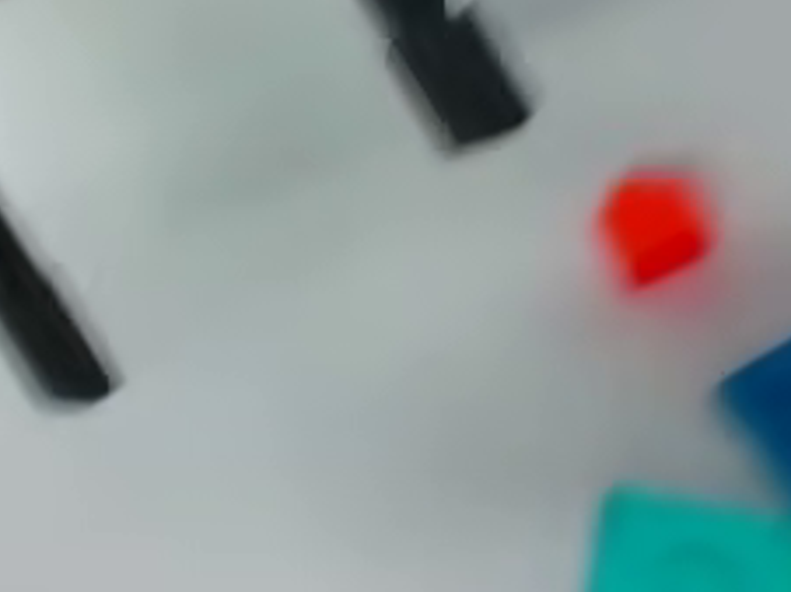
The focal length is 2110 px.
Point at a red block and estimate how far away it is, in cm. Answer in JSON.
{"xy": [659, 211], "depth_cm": 34.2}
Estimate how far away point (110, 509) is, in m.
0.360
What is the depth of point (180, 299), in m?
0.373
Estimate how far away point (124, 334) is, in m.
0.373
